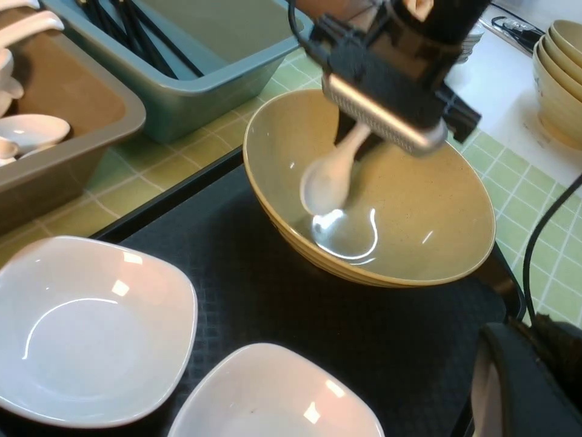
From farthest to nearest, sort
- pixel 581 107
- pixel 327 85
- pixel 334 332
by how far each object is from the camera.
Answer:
pixel 581 107 > pixel 334 332 > pixel 327 85

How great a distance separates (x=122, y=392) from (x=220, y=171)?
0.755ft

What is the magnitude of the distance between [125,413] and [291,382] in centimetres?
10.7

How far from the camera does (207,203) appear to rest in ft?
1.59

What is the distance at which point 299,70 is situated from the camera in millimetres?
693

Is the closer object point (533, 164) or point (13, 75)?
point (13, 75)

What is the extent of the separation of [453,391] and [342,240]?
0.518 feet

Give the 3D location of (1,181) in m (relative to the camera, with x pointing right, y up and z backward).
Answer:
(-0.165, 0.021, -0.324)

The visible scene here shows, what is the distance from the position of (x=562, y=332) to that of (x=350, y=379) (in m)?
0.32

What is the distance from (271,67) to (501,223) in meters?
0.30

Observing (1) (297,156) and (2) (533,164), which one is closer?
(1) (297,156)

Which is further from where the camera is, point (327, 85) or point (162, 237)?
point (162, 237)

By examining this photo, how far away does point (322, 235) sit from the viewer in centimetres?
49.0

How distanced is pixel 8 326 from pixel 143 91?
210 millimetres

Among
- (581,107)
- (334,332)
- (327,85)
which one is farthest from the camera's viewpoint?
(581,107)

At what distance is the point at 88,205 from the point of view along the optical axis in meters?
0.45

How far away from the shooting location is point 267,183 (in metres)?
0.45

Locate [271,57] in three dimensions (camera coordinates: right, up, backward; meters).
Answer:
(-0.017, 0.149, -0.513)

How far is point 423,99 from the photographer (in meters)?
0.34

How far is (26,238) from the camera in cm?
41.1

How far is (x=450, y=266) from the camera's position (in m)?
0.44

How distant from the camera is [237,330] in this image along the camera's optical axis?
0.41 metres

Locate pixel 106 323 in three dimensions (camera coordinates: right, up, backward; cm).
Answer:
(-12.3, -7.0, -37.2)
